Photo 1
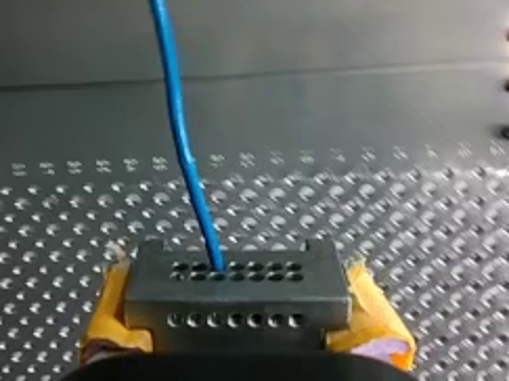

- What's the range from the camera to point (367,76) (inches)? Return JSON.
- {"answer_in": 15.9}
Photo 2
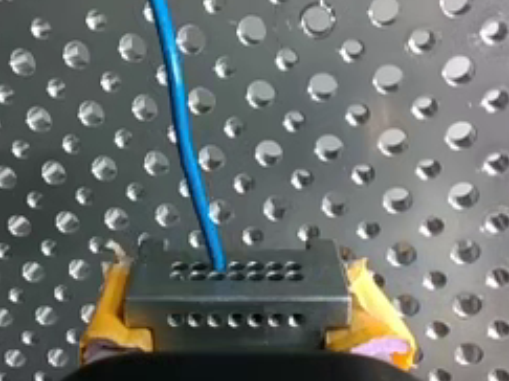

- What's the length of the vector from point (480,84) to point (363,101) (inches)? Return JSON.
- {"answer_in": 1.3}
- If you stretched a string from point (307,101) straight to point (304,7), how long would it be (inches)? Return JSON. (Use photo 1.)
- {"answer_in": 2.3}
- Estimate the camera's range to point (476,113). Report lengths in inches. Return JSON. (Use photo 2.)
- {"answer_in": 7.7}
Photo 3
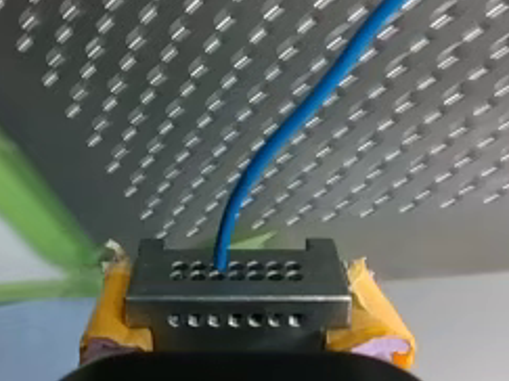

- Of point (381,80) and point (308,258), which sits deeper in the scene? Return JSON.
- {"answer": "point (381,80)"}
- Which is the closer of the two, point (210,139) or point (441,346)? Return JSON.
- {"answer": "point (210,139)"}
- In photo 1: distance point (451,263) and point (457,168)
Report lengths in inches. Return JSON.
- {"answer_in": 2.6}
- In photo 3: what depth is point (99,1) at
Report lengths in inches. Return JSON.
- {"answer_in": 10.0}
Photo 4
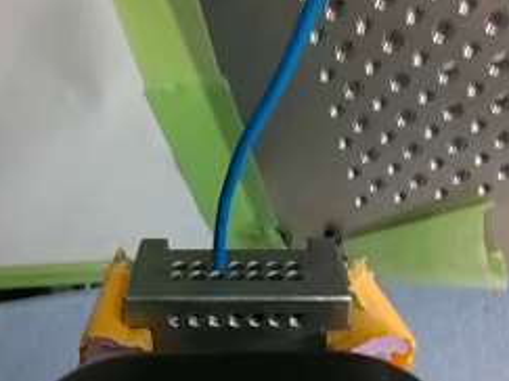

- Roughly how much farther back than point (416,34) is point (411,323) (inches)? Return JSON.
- {"answer_in": 7.0}
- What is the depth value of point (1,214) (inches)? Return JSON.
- {"answer_in": 16.4}
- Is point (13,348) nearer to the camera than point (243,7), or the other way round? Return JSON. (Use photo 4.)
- {"answer": "point (243,7)"}
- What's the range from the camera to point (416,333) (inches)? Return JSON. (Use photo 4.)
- {"answer_in": 17.9}
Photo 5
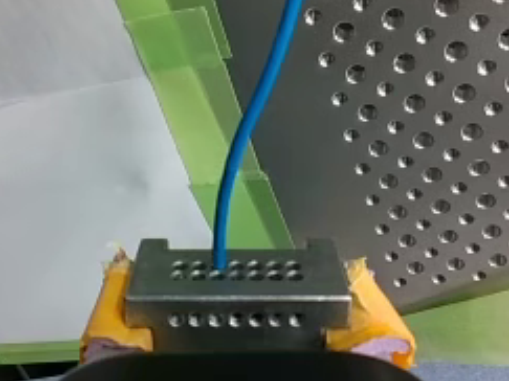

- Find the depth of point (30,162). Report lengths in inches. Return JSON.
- {"answer_in": 14.1}
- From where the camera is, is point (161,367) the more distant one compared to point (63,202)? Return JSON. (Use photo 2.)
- {"answer": false}
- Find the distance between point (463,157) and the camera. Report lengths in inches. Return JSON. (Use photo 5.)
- {"answer_in": 11.5}
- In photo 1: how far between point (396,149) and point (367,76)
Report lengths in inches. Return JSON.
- {"answer_in": 2.0}
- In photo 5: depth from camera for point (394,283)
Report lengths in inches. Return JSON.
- {"answer_in": 14.0}
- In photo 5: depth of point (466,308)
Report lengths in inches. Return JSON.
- {"answer_in": 13.8}
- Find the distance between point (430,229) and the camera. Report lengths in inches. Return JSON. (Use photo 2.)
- {"answer_in": 8.4}
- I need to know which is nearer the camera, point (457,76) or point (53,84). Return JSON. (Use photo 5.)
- {"answer": "point (457,76)"}
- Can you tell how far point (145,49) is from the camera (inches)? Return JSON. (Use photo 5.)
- {"answer_in": 11.4}
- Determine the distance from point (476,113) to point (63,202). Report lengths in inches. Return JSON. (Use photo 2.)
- {"answer_in": 5.7}
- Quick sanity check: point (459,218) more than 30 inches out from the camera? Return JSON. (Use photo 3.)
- {"answer": false}
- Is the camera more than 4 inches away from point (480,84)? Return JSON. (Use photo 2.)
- {"answer": true}
